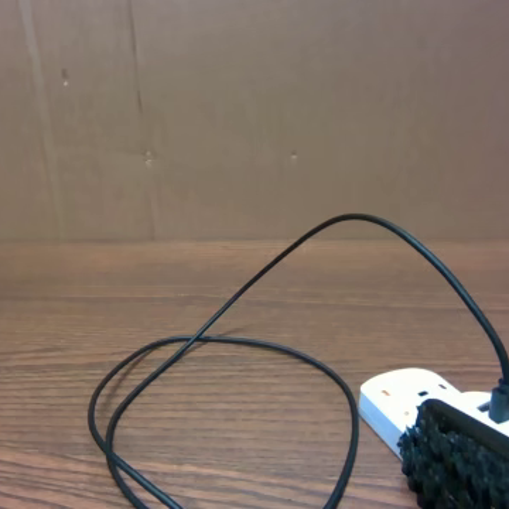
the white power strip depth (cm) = 31.4
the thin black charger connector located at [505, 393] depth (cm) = 23.4
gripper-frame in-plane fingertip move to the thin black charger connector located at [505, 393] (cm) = right: 16.1 / down: 9.2
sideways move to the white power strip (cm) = right: 14.1
